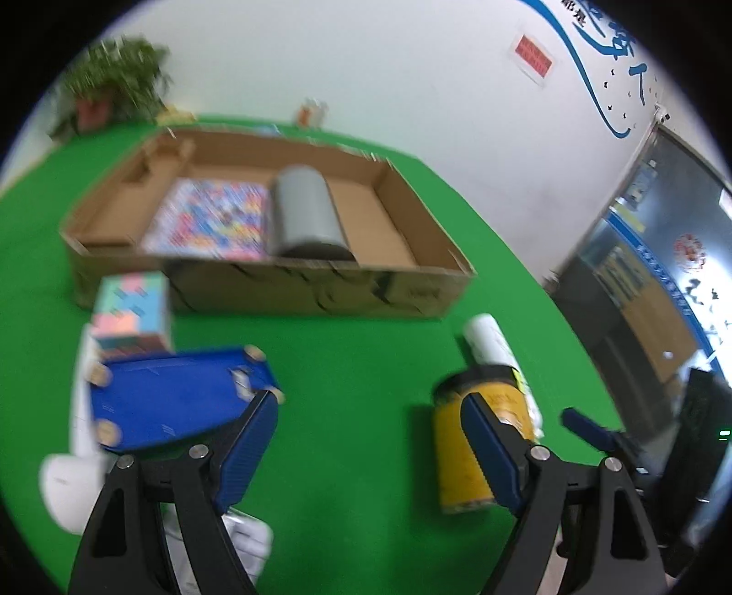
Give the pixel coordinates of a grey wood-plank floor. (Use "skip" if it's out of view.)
skip

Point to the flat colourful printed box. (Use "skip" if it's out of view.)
(211, 220)

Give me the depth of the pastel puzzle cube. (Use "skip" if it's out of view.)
Approx. 15.0 cm

